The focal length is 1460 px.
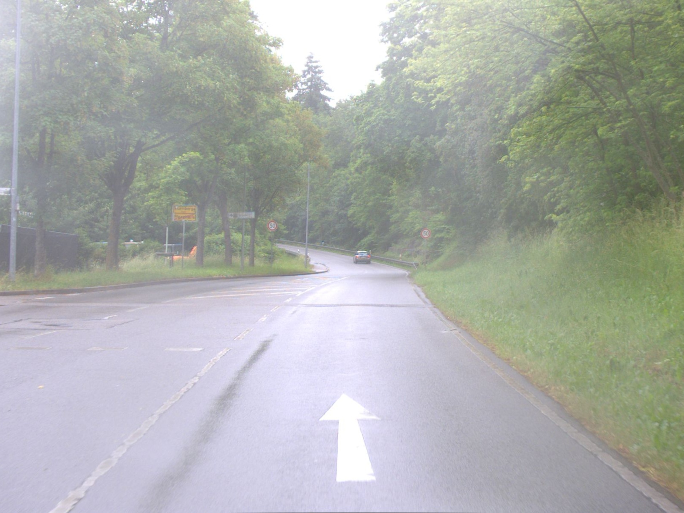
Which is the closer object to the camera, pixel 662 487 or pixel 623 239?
pixel 662 487

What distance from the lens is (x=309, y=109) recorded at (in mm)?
74139

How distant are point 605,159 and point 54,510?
31559mm

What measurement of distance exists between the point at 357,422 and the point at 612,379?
399cm

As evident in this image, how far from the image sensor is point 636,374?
1566 cm

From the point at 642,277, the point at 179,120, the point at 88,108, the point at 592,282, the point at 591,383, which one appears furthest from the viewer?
the point at 179,120

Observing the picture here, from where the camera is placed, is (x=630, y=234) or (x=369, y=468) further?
(x=630, y=234)

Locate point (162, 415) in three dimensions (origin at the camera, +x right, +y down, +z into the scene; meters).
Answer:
(-1.49, 1.31, 12.16)

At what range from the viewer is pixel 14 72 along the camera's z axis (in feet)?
131

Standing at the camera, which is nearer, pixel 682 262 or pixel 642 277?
pixel 682 262

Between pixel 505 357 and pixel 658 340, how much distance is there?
217 centimetres

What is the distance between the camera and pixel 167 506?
26.7ft

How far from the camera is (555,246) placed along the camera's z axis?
44.6 meters

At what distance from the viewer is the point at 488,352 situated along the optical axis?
18.9 meters

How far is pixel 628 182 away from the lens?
35.5 m

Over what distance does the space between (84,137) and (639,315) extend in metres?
24.5

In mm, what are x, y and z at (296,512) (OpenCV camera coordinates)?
(-248, 1388, 8011)

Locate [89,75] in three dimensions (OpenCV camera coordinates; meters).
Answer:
(-7.27, -5.17, 42.11)

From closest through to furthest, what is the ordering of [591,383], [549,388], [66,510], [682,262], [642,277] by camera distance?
[66,510] → [591,383] → [549,388] → [682,262] → [642,277]

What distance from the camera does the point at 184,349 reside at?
19.1 metres

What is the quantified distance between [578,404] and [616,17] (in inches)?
779

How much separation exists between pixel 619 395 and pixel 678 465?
3.89m

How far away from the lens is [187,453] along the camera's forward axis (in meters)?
10.2
